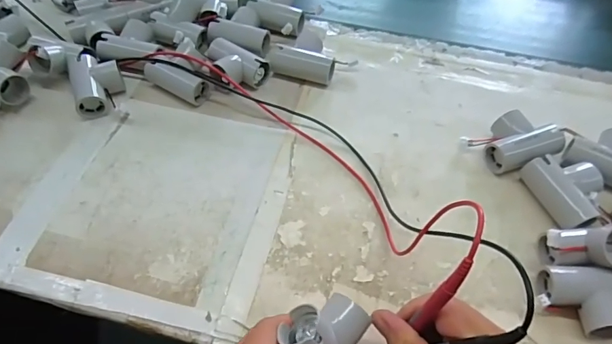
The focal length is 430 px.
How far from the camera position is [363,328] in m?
0.31

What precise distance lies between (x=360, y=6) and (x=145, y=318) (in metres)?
0.52

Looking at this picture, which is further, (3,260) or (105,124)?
(105,124)

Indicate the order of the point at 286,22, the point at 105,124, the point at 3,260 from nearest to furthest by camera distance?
the point at 3,260 < the point at 105,124 < the point at 286,22

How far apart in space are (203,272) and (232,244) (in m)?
0.04

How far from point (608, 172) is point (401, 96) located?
22.4 cm

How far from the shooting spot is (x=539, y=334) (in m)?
0.35

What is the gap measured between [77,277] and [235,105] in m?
0.24

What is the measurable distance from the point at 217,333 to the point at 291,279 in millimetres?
78

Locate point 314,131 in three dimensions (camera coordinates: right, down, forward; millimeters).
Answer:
(9, -45, 480)

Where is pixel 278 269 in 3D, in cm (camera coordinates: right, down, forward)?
(-2.5, 8.8, 38.6)

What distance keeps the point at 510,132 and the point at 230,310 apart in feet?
1.11

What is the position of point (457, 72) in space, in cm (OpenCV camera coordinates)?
(18.9, -12.5, 54.5)

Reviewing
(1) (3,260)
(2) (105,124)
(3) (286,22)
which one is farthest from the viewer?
(3) (286,22)

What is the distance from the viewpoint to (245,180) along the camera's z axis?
43.7 cm

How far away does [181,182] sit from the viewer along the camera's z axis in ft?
1.43

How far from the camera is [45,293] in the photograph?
36.9cm

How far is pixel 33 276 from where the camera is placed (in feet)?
1.24

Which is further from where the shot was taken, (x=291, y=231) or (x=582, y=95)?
(x=582, y=95)

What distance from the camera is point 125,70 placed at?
52.5 cm

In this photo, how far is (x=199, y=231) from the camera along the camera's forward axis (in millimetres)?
406

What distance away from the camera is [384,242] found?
1.321 feet

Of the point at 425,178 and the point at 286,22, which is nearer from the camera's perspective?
the point at 425,178
